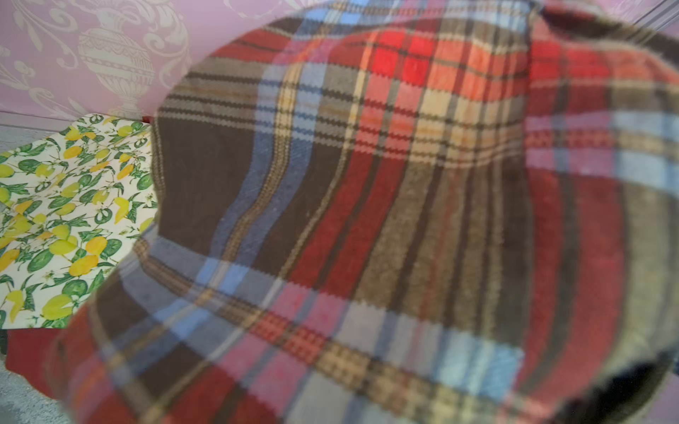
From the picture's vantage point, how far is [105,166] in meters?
0.318

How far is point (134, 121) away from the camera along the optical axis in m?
0.387

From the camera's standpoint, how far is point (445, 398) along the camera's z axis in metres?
0.042

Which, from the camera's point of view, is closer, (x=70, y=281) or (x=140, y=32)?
(x=70, y=281)

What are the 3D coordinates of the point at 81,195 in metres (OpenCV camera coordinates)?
(-0.313, -0.015, 0.291)

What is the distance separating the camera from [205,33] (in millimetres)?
336

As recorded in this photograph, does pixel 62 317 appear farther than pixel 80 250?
No

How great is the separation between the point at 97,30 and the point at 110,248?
0.266 meters

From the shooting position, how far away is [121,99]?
0.386 metres

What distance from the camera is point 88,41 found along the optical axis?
1.027ft

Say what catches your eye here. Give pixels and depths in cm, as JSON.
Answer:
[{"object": "lemon-print cloth", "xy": [66, 220], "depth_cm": 27.1}]

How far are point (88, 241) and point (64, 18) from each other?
0.848ft

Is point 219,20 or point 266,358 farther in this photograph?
point 219,20

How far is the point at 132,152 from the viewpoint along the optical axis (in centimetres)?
32.2

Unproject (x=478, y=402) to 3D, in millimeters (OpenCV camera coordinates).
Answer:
(24, 31, 41)

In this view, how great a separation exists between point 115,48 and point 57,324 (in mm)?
326

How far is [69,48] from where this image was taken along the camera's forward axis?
1.034 ft

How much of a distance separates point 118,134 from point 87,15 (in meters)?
0.144
